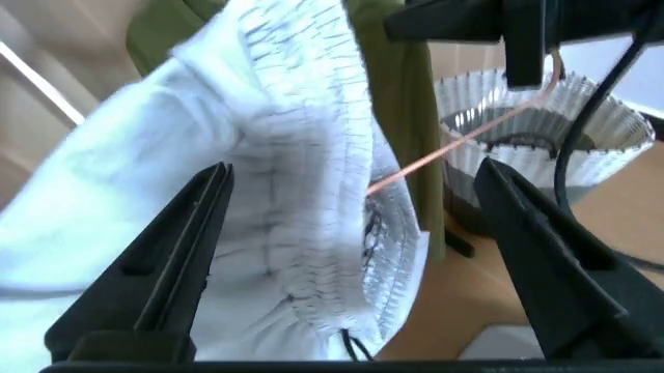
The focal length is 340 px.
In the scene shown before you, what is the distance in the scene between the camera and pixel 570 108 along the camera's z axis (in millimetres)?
890

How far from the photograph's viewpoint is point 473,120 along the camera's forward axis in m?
1.039
